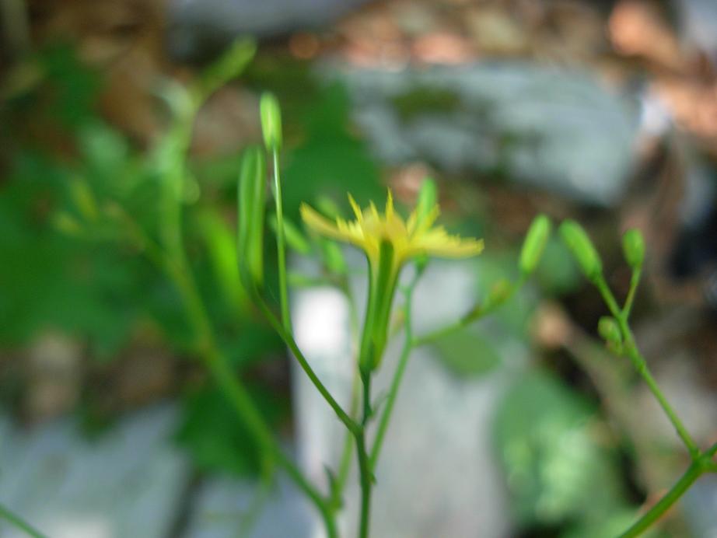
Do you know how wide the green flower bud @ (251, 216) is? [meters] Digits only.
0.002
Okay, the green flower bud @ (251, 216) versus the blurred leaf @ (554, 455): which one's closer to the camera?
green flower bud
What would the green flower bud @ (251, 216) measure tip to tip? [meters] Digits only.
0.012
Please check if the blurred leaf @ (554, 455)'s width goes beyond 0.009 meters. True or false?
true
